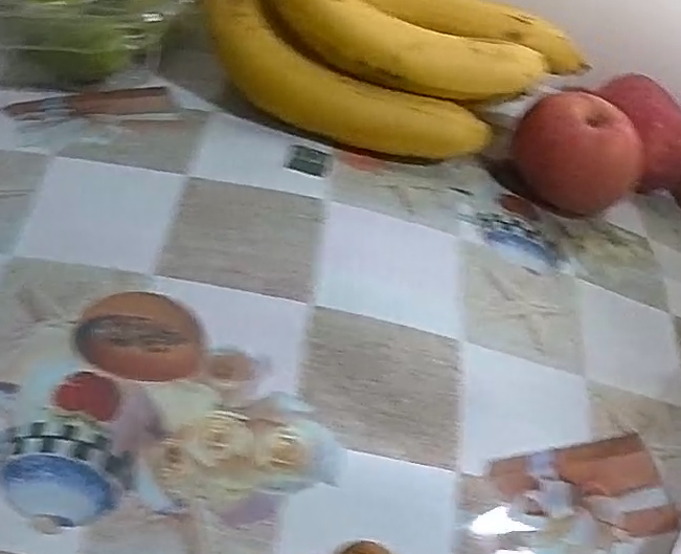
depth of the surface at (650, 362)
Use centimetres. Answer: about 30.4 cm
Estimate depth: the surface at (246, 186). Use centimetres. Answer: about 30.3 cm
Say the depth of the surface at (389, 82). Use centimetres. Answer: about 32.5 cm
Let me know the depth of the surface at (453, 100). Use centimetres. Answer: about 34.3 cm
